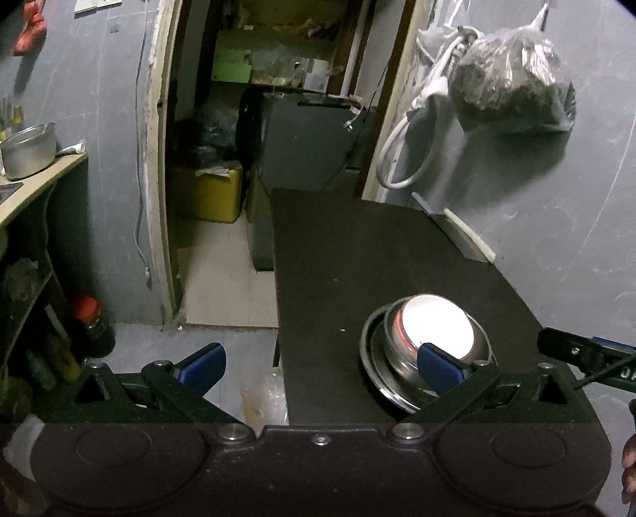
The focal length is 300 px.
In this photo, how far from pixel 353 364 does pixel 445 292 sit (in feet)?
0.79

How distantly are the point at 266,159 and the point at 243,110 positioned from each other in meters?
0.70

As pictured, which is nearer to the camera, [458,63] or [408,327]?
[408,327]

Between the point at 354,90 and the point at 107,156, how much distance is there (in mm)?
1560

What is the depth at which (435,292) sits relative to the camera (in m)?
0.46

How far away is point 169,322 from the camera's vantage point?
1.14 m

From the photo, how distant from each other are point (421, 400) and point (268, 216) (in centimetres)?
121.2

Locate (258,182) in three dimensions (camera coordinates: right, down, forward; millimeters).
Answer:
(-298, -386, 1275)

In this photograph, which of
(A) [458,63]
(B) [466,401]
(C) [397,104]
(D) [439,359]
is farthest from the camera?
(C) [397,104]

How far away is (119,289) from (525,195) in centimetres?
134.8

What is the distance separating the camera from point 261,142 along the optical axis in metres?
1.20

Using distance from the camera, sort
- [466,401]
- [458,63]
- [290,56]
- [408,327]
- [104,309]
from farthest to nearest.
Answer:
[290,56]
[104,309]
[458,63]
[408,327]
[466,401]

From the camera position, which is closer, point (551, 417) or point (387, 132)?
point (551, 417)

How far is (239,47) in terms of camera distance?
146.7cm

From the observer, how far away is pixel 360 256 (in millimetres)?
493

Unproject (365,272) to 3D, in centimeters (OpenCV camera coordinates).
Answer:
(6.3, 0.6, 45.7)

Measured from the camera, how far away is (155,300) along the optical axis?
3.443 ft

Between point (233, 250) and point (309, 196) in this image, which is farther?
point (233, 250)

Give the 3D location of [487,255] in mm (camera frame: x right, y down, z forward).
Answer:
(371, -31, 606)

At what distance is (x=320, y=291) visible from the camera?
15.59 inches

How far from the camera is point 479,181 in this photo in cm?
65.4

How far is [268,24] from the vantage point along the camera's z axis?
140.3 centimetres
